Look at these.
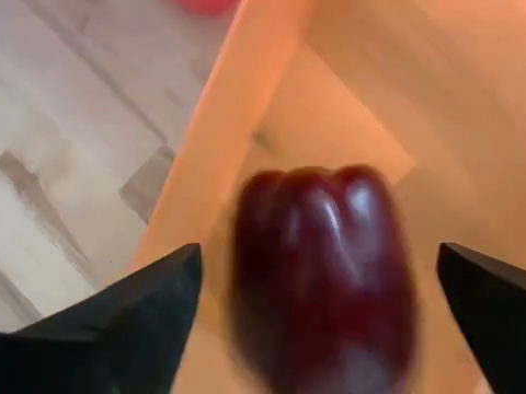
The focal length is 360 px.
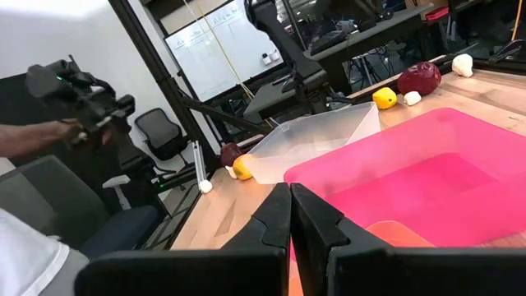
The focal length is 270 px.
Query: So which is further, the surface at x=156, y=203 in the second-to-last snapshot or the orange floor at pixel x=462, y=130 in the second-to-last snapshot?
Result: The surface at x=156, y=203 in the second-to-last snapshot is further away.
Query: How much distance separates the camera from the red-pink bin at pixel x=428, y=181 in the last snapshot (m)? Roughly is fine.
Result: Approximately 0.36 metres.
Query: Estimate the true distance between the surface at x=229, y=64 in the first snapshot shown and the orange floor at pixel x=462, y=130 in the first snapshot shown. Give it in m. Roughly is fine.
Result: They're about 0.13 metres apart.
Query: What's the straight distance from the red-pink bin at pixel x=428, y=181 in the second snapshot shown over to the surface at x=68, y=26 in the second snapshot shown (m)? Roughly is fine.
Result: Somewhere around 3.19 metres.
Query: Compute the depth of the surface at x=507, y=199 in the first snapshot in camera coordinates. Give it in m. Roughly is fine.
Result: It's 0.17 metres away.
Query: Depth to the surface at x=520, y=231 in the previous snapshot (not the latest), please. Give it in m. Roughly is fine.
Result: It's 0.17 metres away.
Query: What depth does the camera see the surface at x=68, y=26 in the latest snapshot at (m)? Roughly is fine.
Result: About 2.46 metres from the camera.
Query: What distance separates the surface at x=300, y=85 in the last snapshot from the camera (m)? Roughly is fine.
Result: 0.71 metres or so.
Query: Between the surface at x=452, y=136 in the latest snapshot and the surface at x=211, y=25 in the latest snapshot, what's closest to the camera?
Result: That would be the surface at x=452, y=136 in the latest snapshot.
